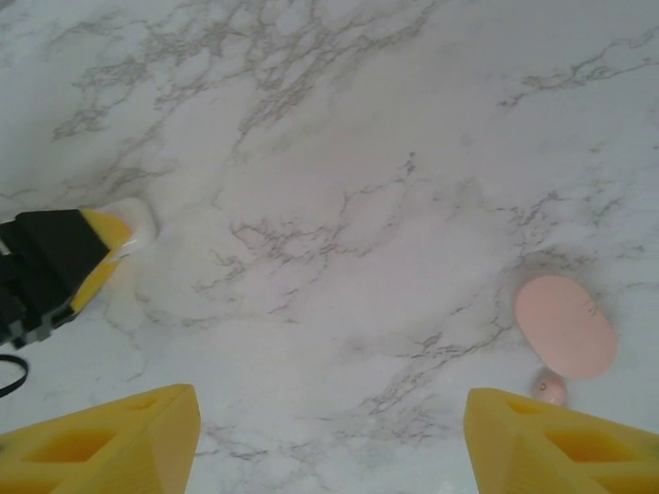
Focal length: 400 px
The range from the camera to point (267, 53) is 32.1 cm.
The camera's distance to point (292, 343) comes out to 29.1 cm.
Between point (565, 47) and point (123, 19), the one closer to the camera is point (565, 47).
From the viewpoint of this photo, point (93, 275) is 29.3 cm away.
Looking through the camera, point (392, 77) is about 28.9 cm away.
The range from the camera to point (215, 254) is 31.6 cm.
Between point (565, 47) and point (292, 343), the distance is 27.0 cm.
